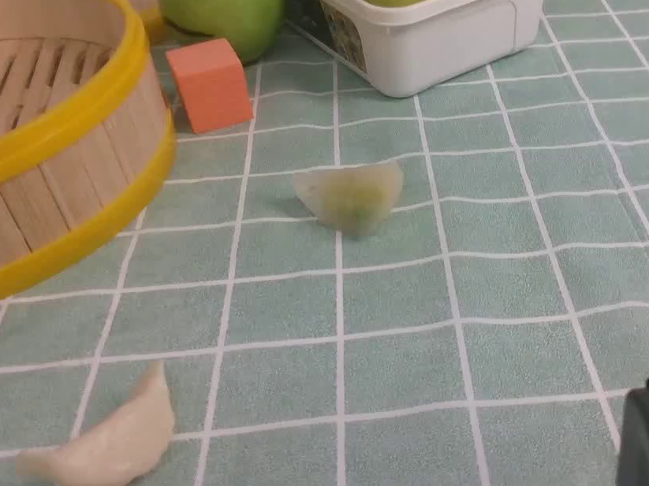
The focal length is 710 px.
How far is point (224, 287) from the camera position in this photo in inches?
12.65

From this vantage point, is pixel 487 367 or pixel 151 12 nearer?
pixel 487 367

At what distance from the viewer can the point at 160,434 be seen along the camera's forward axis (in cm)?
25.1

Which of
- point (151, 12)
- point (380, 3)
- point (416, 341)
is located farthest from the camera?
point (151, 12)

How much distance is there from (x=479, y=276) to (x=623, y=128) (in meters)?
0.140

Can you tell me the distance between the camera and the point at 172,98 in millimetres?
449

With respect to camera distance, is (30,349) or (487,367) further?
(30,349)

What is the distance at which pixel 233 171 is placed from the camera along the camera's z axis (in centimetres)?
38.8

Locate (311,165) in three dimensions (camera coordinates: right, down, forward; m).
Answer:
(-0.007, -0.041, 0.383)

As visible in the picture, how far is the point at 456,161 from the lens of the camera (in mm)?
370

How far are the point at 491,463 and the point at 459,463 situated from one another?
11mm

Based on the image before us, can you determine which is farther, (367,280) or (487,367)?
(367,280)

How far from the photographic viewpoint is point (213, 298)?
0.317 meters

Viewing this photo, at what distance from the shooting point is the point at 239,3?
1.423ft

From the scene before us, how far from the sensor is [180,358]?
293 millimetres

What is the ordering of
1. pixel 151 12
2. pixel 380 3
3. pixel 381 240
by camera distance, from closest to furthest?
pixel 381 240 < pixel 380 3 < pixel 151 12

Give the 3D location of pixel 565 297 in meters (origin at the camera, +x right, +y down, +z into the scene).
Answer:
(0.100, 0.023, 0.289)

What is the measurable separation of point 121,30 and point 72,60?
49 millimetres

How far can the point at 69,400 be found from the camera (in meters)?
0.284

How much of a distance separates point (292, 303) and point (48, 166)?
11.6 cm

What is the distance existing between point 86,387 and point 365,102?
0.226 m

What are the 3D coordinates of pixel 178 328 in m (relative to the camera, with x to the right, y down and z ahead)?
(-0.060, 0.036, 0.306)

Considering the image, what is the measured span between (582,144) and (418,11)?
4.39 inches
